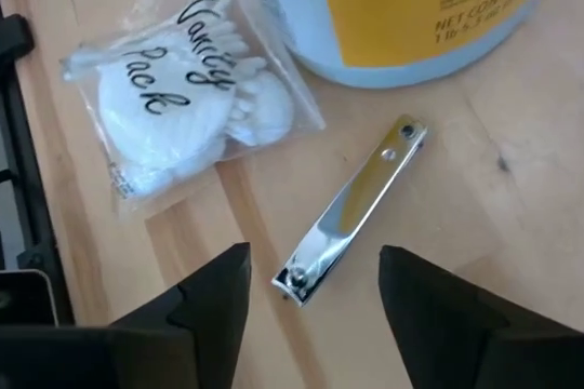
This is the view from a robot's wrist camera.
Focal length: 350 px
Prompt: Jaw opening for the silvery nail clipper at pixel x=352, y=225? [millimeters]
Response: It measures about 14 millimeters.

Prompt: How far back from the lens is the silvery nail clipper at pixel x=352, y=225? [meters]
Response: Estimated at 0.13 meters.

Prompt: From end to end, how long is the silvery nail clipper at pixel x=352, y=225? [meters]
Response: It's 0.08 meters long.

